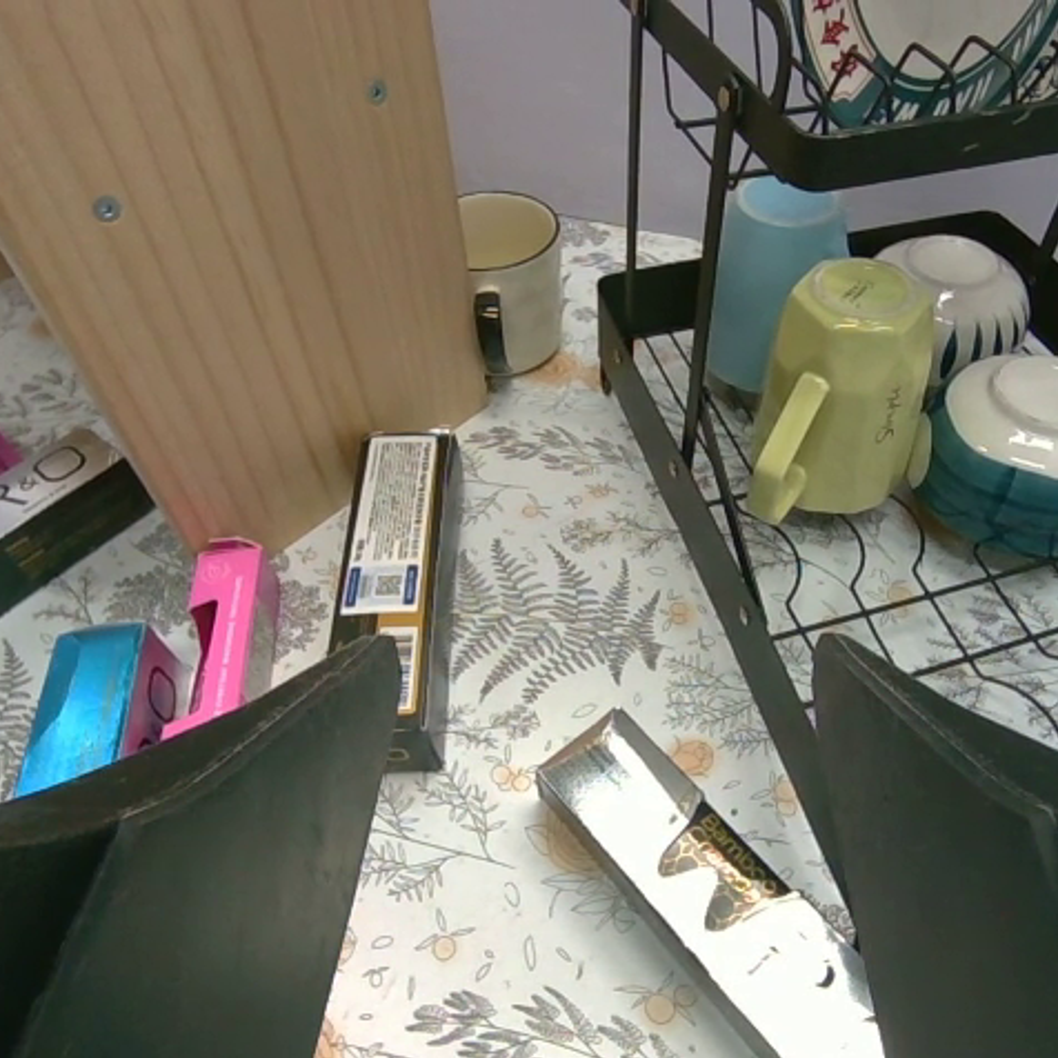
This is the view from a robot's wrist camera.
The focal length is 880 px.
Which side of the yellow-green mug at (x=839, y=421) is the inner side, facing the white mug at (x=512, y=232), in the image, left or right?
left
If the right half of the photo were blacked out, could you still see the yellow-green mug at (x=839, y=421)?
no
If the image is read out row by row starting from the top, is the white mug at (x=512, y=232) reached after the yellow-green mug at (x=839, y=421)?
no
